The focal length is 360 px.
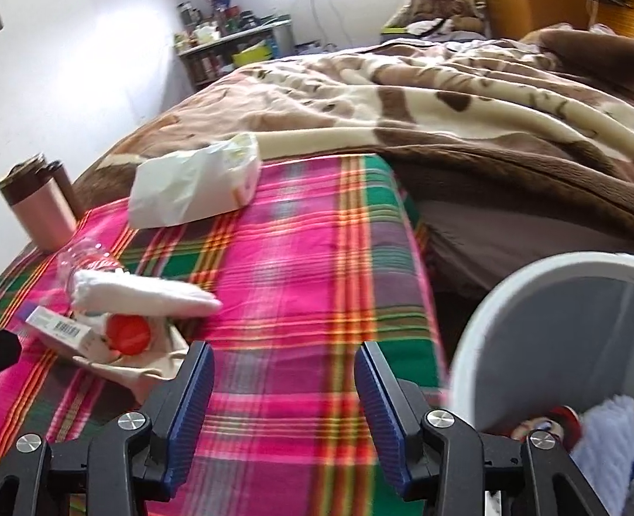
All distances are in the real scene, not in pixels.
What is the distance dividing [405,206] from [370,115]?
35.4 cm

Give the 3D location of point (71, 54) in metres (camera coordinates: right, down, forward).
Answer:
(-1.123, -0.974, 1.207)

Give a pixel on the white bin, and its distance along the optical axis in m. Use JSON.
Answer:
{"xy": [488, 319], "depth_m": 0.197}

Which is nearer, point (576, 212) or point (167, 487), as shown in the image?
point (167, 487)

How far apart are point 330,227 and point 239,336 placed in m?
0.127

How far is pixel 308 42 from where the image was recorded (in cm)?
227.4

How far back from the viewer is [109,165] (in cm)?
68.7

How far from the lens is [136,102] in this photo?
1693 mm

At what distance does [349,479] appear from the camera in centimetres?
15.0

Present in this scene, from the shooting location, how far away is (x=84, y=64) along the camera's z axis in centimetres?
129.5

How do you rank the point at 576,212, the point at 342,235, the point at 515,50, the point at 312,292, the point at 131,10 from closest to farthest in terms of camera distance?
the point at 312,292, the point at 342,235, the point at 576,212, the point at 515,50, the point at 131,10

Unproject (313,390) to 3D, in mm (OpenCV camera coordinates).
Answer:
(-1, 74, 194)

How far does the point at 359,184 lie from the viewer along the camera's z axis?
1.194ft

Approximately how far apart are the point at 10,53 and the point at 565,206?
5.900ft

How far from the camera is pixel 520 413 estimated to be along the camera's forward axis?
238 mm

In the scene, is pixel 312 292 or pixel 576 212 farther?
pixel 576 212

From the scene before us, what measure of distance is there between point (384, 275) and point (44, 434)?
0.929 feet

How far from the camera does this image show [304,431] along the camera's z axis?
0.175 metres
